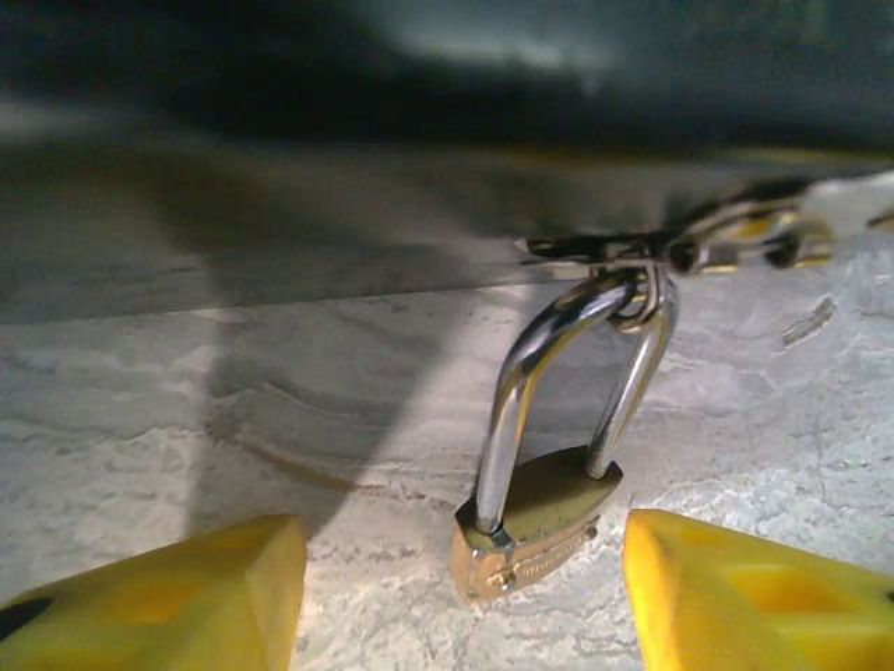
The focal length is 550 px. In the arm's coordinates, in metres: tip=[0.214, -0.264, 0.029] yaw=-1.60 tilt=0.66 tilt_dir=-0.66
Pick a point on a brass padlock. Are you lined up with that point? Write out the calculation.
Brass padlock: pixel (528, 516)
Spot straight below the gripper: (461, 542)
Gap right in the image ~ 0.007 m
Gap up in the image ~ 0.006 m
Image right, in the arm's axes = (cos(yaw), sin(yaw)) = (cos(-1.60), sin(-1.60)) = (-0.029, -1.000)
Image up, in the arm's axes = (-sin(yaw), cos(yaw)) = (1.000, -0.029)
Move = gap right * image right + gap up * image up = 0.007 * (-0.029, -1.000) + 0.006 * (1.000, -0.029) = (0.006, -0.007) m
Target = tip + move = (0.214, -0.264) + (0.006, -0.007) = (0.220, -0.271) m
Length of the move = sqrt(0.006**2 + (-0.007)**2) = 0.009 m
Lined up (within 0.02 m)? 0.009 < 0.02, so yes
